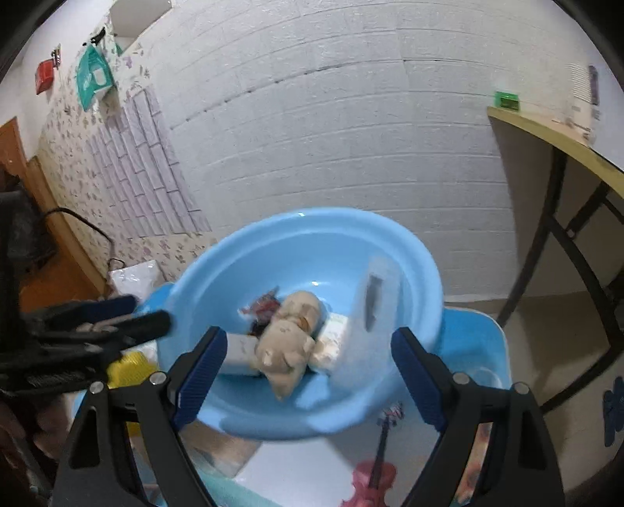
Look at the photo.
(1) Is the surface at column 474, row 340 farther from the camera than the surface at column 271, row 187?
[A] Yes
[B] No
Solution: B
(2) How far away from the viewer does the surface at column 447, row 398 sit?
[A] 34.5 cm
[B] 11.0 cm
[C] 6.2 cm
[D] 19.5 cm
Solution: C
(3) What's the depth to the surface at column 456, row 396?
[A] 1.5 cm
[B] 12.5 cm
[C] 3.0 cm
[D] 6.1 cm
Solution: D
